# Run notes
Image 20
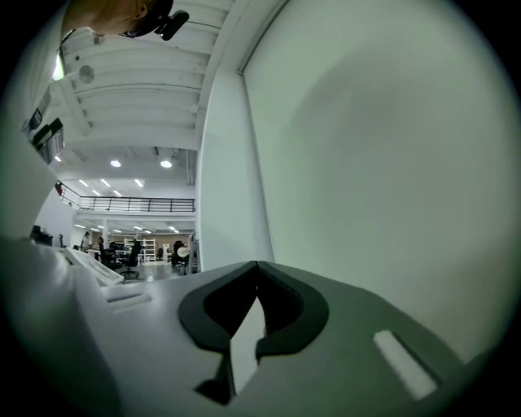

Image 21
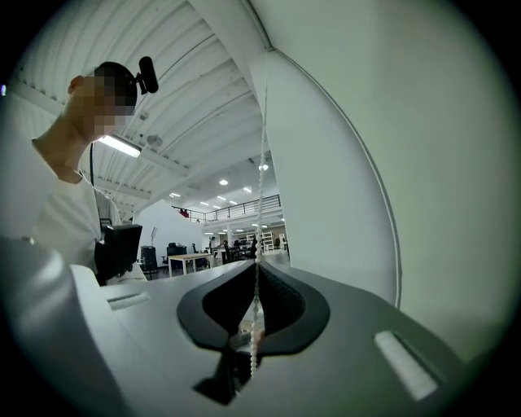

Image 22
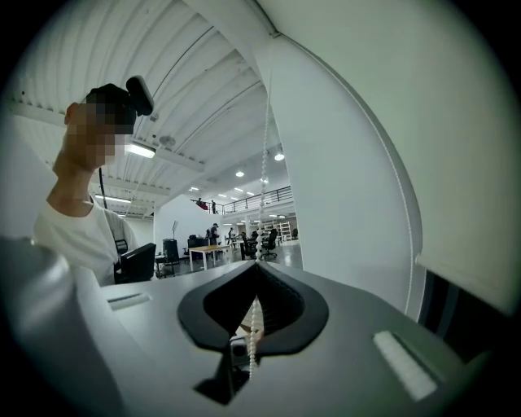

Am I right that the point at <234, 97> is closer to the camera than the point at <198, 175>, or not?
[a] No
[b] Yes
[b] Yes
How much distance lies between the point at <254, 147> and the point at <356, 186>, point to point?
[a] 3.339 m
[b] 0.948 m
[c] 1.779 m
[c] 1.779 m
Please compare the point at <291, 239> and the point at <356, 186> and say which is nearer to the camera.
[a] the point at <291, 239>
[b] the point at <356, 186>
[b] the point at <356, 186>
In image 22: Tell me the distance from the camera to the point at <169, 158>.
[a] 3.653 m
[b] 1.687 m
[b] 1.687 m
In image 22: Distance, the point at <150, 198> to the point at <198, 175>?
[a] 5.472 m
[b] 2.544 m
[b] 2.544 m
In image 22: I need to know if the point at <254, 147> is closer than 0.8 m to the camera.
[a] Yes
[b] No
[b] No
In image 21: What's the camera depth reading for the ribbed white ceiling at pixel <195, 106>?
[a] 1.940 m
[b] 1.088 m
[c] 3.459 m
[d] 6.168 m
[b] 1.088 m
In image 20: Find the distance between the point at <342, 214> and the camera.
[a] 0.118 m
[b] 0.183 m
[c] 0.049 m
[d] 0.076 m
[b] 0.183 m
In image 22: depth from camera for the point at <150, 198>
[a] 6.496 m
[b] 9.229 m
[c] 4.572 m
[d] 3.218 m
[d] 3.218 m
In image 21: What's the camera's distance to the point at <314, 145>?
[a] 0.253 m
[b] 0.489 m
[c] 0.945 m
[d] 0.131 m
[a] 0.253 m
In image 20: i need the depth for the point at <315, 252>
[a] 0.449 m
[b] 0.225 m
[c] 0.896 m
[b] 0.225 m
